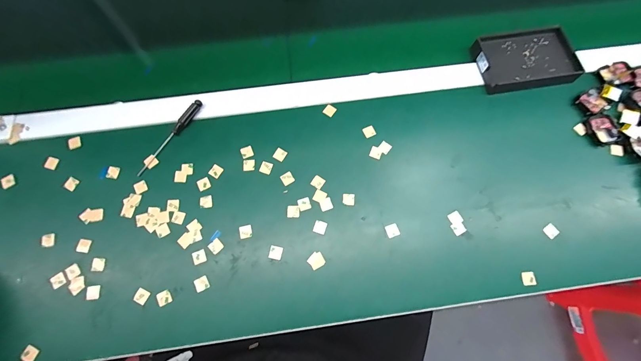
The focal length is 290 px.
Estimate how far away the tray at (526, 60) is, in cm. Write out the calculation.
Edges: (477, 67), (575, 53)
Physical size parallel to the image plane ≈ 15.0 cm
Size in the image = √((575 − 477)² + (67 − 53)²) = 99 px
Depth = focal length × physical size ÷ size in the image = 290 × 15.0 ÷ 99 = 43.9 cm
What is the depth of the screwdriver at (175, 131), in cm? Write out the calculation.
Edges: (200, 101), (137, 176)
Physical size parallel to the image plane ≈ 14.0 cm
Size in the image = √((200 − 137)² + (176 − 101)²) = 98 px
Depth = focal length × physical size ÷ size in the image = 290 × 14.0 ÷ 98 = 41.4 cm
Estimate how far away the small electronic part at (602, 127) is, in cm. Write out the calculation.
Edges: (594, 115), (612, 143)
Physical size parallel to the image plane ≈ 4.8 cm
Size in the image = √((612 − 594)² + (143 − 115)²) = 33 px
Depth = focal length × physical size ÷ size in the image = 290 × 4.8 ÷ 33 = 42.2 cm
